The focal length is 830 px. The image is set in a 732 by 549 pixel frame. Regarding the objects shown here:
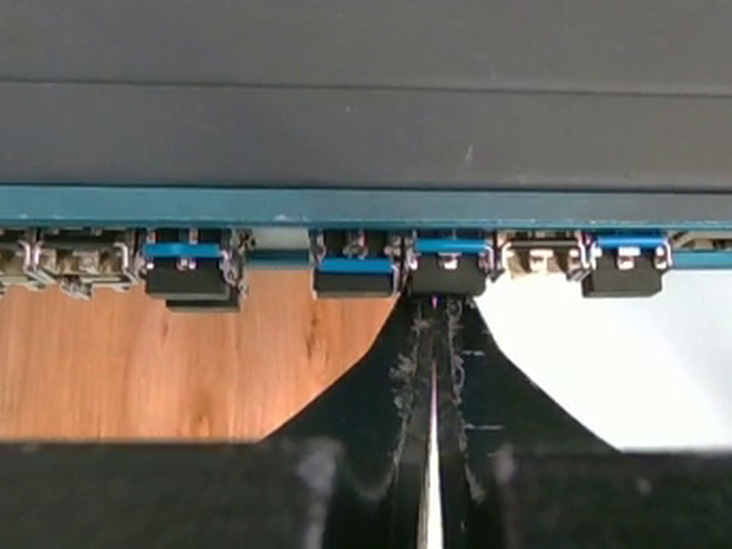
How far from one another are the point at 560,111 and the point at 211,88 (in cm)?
5.2

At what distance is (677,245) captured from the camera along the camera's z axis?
149 mm

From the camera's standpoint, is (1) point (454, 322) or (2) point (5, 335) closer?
(1) point (454, 322)

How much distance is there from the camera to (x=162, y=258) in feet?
0.418

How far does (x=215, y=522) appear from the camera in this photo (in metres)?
0.034

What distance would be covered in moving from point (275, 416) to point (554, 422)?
327 mm

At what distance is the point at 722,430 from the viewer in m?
0.422

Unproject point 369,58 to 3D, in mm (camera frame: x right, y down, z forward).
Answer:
(1, -33, 124)

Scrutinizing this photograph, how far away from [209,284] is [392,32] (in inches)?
1.86

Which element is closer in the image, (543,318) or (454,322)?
(454,322)

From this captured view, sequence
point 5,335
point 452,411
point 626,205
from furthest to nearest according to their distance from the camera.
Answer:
point 5,335 → point 626,205 → point 452,411

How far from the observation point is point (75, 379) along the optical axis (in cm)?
40.4

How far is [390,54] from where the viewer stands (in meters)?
0.124

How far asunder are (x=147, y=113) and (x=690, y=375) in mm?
373

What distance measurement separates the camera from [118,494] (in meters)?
0.035

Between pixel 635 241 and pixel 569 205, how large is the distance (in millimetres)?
14

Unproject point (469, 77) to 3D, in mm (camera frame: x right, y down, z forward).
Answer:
(16, -30, 124)

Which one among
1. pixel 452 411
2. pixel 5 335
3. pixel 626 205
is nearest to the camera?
pixel 452 411

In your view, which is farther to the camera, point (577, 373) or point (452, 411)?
point (577, 373)

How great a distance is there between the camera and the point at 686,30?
126 mm

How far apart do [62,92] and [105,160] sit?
0.012 meters

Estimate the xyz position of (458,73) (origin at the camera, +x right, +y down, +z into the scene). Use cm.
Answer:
(1.4, -3.1, 12.4)

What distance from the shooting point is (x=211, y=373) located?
40.6 centimetres
